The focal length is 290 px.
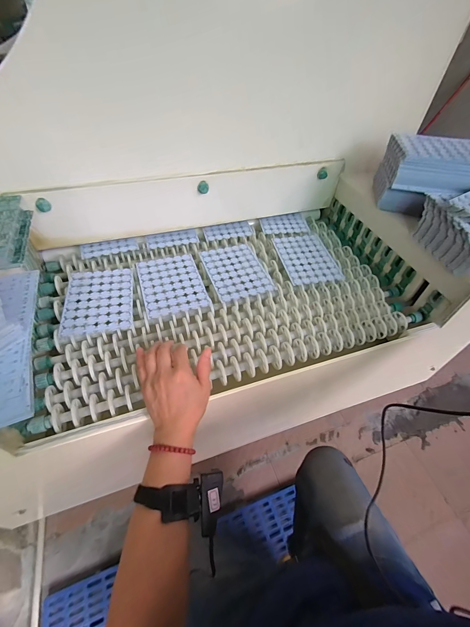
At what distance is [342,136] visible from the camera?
657 mm

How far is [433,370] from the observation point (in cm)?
76.0

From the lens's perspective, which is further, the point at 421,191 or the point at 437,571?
the point at 437,571

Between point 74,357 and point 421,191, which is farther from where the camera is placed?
point 421,191

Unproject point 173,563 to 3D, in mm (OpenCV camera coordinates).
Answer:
(-65, 265, 307)

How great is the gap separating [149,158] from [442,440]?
1620mm

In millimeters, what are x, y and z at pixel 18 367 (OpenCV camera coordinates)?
(-230, 57, 309)

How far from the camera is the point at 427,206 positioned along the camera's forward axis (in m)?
0.530

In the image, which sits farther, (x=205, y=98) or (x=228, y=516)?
(x=228, y=516)

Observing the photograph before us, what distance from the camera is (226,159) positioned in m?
0.663

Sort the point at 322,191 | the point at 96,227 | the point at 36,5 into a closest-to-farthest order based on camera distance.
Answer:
the point at 36,5
the point at 96,227
the point at 322,191

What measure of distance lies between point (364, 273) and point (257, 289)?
0.254 metres

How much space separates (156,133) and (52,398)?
53.8cm

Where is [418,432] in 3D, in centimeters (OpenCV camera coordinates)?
(85.1, 55.1, 134.7)

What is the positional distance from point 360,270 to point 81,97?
626 millimetres

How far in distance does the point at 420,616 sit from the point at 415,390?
1478 millimetres

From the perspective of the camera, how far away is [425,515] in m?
1.116

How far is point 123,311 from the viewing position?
20.28 inches

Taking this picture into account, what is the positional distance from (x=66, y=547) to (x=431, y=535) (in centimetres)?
130.9

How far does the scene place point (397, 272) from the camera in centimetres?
61.9

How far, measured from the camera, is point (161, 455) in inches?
14.07

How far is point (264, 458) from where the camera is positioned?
1226 mm

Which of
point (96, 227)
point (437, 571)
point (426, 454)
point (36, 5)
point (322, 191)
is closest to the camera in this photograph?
point (36, 5)
